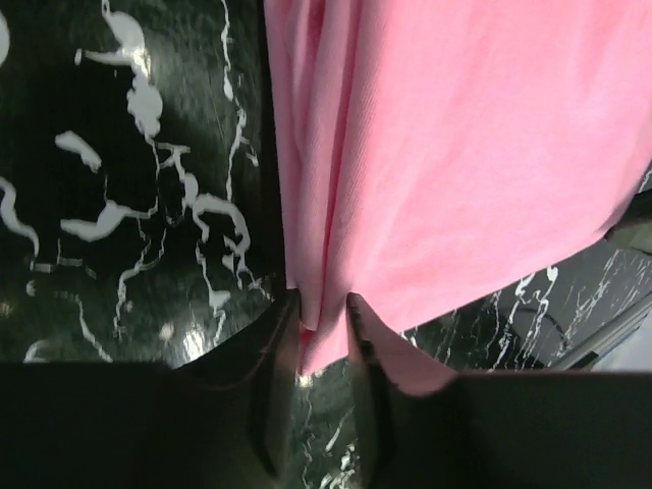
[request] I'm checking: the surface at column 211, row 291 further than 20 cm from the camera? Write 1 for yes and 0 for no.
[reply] 0
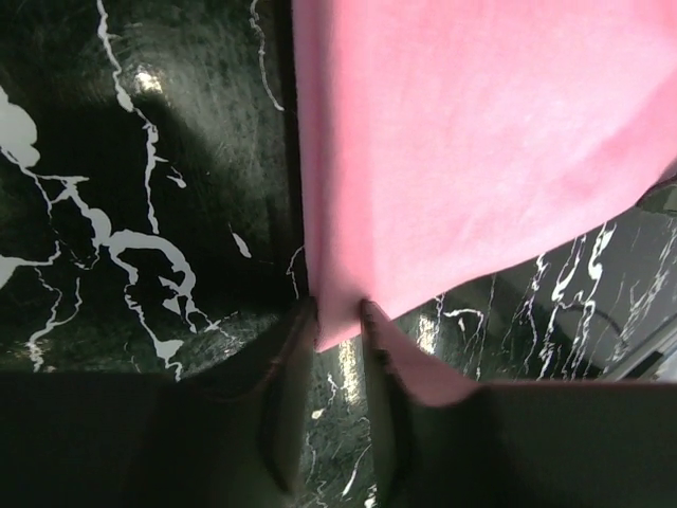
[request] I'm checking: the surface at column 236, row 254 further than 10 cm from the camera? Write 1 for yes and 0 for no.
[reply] 1
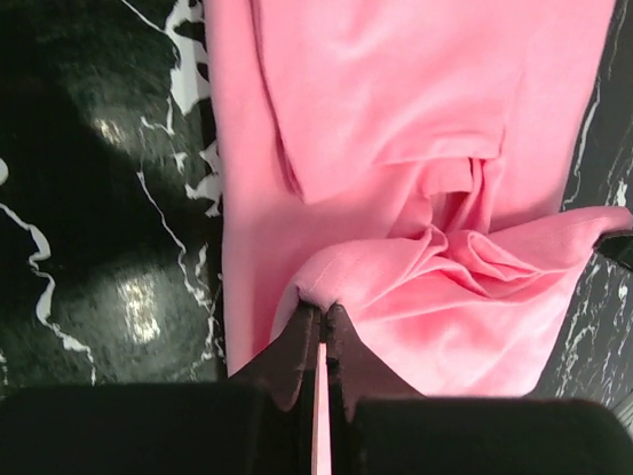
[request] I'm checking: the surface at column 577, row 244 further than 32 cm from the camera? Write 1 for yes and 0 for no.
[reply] 0
